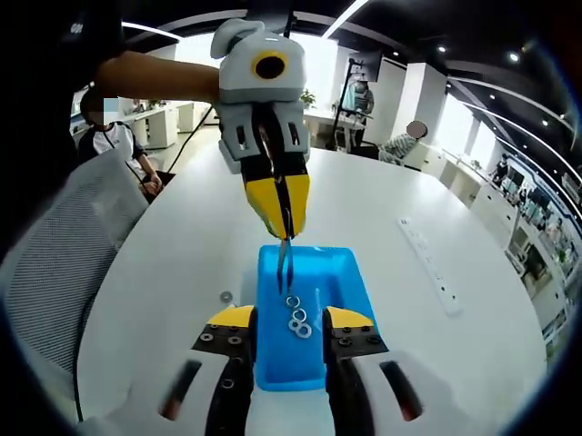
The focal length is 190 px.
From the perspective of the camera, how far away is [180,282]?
8.84 inches

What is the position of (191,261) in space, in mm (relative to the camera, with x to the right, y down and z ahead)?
(-151, 58, 256)

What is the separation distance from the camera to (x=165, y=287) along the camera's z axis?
21.1 centimetres

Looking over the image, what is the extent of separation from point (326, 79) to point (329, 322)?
4154 millimetres

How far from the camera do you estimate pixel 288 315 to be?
216mm

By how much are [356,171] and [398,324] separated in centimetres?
54.2

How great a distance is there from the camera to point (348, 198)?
18.47 inches

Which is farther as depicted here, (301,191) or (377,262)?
(377,262)

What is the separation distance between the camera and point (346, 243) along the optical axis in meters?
0.336

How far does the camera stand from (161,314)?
180 mm

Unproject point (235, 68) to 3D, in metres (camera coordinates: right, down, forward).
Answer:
(-0.044, -0.120, 0.110)

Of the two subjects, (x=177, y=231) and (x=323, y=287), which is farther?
(x=177, y=231)

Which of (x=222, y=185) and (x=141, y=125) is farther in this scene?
(x=141, y=125)

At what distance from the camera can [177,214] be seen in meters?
0.331

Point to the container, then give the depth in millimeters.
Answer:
[297, 316], 215 millimeters

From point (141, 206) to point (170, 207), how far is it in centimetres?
7.3

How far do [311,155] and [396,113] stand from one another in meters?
4.067

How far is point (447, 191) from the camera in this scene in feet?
2.425

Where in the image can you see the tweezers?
(281,267)
